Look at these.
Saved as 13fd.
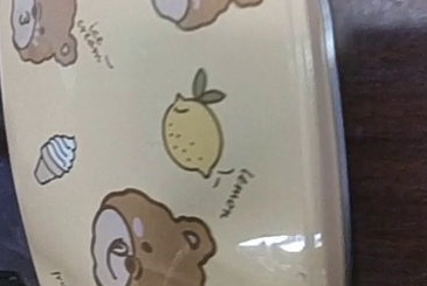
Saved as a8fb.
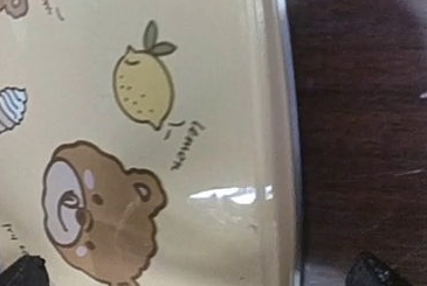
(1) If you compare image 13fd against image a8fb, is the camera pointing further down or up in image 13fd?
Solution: Up
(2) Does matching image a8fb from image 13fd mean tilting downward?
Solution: Yes
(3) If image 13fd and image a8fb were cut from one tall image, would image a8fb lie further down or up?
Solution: Down
